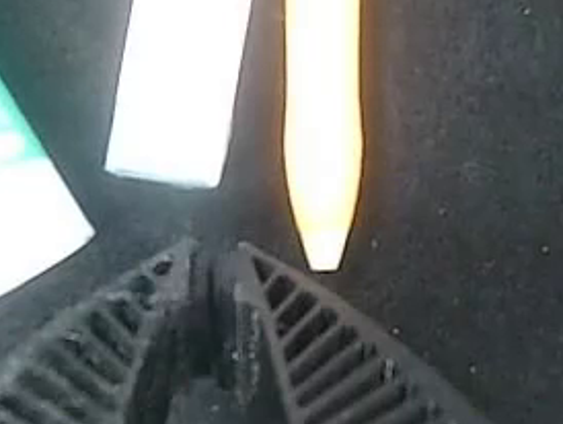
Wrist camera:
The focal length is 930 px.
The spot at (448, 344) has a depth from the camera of 0.15 meters.
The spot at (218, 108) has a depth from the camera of 0.14 meters.
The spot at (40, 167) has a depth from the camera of 0.13 meters.
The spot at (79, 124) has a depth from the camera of 0.14 meters.
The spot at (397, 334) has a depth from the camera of 0.15 meters.
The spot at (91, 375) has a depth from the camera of 0.10 meters.
